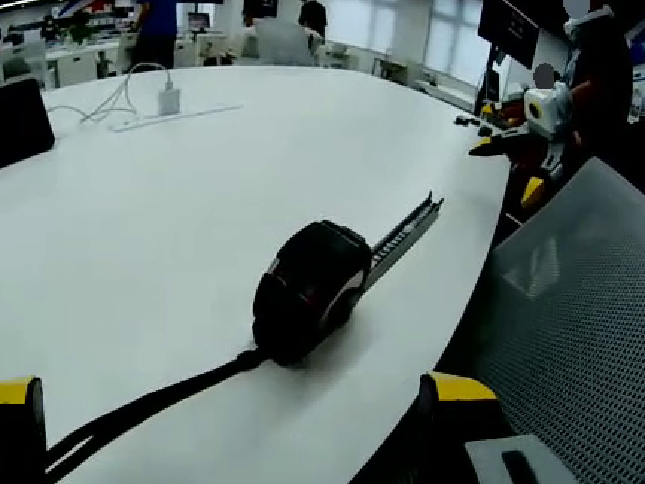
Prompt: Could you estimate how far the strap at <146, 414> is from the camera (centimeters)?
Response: 14.8 cm

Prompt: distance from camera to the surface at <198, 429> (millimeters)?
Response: 153 mm

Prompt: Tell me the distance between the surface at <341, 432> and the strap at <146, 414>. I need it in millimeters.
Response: 120 mm

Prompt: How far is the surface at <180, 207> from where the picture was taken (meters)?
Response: 0.315 m

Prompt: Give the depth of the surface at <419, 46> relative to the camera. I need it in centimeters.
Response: 450.9 cm

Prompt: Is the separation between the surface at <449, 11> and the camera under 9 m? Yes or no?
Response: yes

